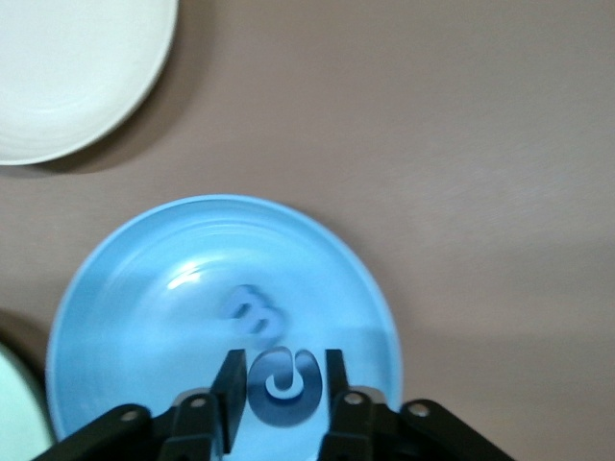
depth check: the spot at (145, 215) beyond the spot at (36, 274)? Reply YES or NO.
Answer:
NO
Depth of the spot at (265, 429) from the viewer? Roughly is fine.
Answer:
8 in
What is the distance between the spot at (47, 106) and the spot at (36, 274), measured point to point? Roughly is fine.
Answer:
4 in
Tell me the distance from the viewpoint to the spot at (578, 45). Roughly is fine.
Answer:
9 in
